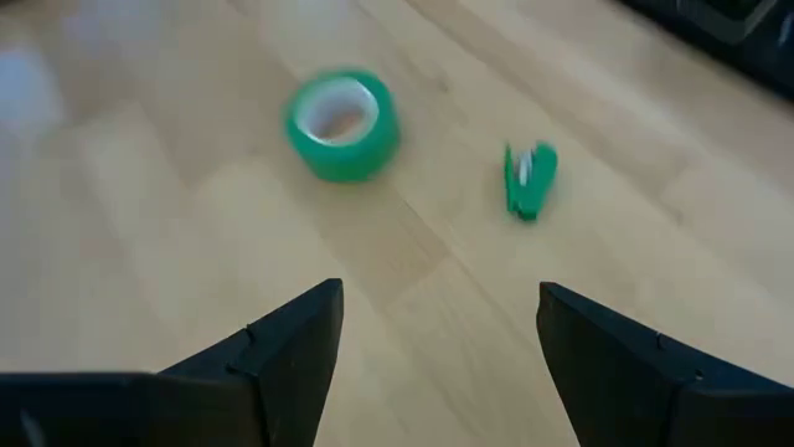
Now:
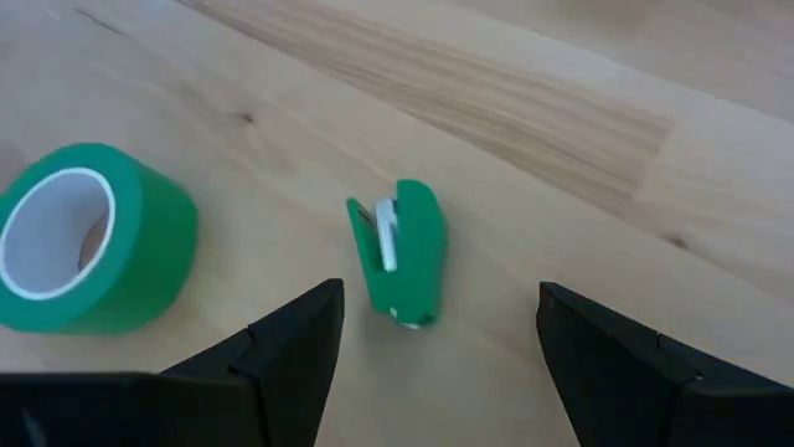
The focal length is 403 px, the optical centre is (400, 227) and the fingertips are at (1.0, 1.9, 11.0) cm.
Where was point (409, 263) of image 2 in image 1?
[533, 184]
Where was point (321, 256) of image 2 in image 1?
[471, 173]
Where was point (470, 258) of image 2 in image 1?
[564, 196]
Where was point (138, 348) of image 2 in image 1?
[348, 194]
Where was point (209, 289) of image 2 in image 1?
[397, 174]
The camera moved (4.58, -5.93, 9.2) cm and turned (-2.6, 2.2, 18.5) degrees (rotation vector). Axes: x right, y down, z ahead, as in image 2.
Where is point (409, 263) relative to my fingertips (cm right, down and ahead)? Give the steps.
Same point in image 1: (533, 184)
Lens distortion: small
Corrected for the turn = (533, 184) rotated by (2.6, -2.2, -18.5) degrees = (494, 129)
Disparity in y = 129 − 263 = -134 px
Pixels from centre = 129 − 227 = -98 px
Depth = (focal length × move down − pixels from centre × move ahead) ÷ disparity = (403 × (-5.93) − (-98) × 9.2) ÷ (-134) = (-2389.79 − (-901.6)) ÷ (-134) = -1488.19 ÷ (-134) = 11.1 cm
Right of the camera = (x − centre x) × depth ÷ focal length = (409 − 400) × 11.1 ÷ 403 = 0.2 cm
Down from the camera = (y − centre y) × depth ÷ focal length = (263 − 227) × 11.1 ÷ 403 = 1.0 cm
Offset = (right, down, depth) − fingertips = (0.2, 1.0, 11.1) − (1.0, 1.9, 11.0) = (-0.8, -0.9, 0.1) cm
Between the fingers? yes
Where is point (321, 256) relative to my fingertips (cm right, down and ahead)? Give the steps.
Same point in image 1: (471, 173)
Lens distortion: small
Corrected for the turn = (471, 173) rotated by (2.6, -2.2, -18.5) degrees = (432, 137)
Disparity in y = 137 − 256 = -119 px
Pixels from centre = 137 − 227 = -90 px
Depth = (focal length × move down − pixels from centre × move ahead) ÷ disparity = (403 × (-5.93) − (-90) × 9.2) ÷ (-119) = (-2389.79 − (-828)) ÷ (-119) = -1561.79 ÷ (-119) = 13.1 cm
Right of the camera = (x − centre x) × depth ÷ focal length = (321 − 400) × 13.1 ÷ 403 = -2.6 cm
Down from the camera = (y − centre y) × depth ÷ focal length = (256 − 227) × 13.1 ÷ 403 = 0.9 cm
Offset = (right, down, depth) − fingertips = (-2.6, 0.9, 13.1) − (1.0, 1.9, 11.0) = (-3.6, -1.0, 2.1) cm
Between the fingers? no
